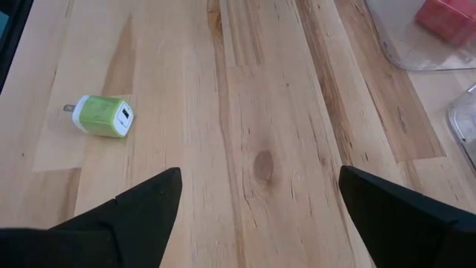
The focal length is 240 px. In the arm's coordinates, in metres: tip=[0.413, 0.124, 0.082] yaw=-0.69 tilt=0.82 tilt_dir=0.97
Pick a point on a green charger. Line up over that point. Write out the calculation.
Green charger: at (103, 114)
Where the gripper would land: (266, 207)
Error right in the picture ≈ -0.128 m
Error up in the picture ≈ 0.068 m
Picture right, in the arm's axes = (cos(yaw), sin(yaw)) = (cos(-0.69), sin(-0.69)) = (0.771, -0.637)
Picture up, in the arm's axes = (-sin(yaw), cos(yaw)) = (0.637, 0.771)
Move = error right · picture right + error up · picture up = -0.128 · (0.771, -0.637) + 0.068 · (0.637, 0.771) = (-0.055, 0.134) m
Goal = tip + move = (0.413, 0.124) + (-0.055, 0.134) = (0.358, 0.258) m
Distance to move = √((-0.055)² + 0.134²) = 0.145 m
Lined up already (within 0.02 m)? 0.145 ≥ 0.02, so no
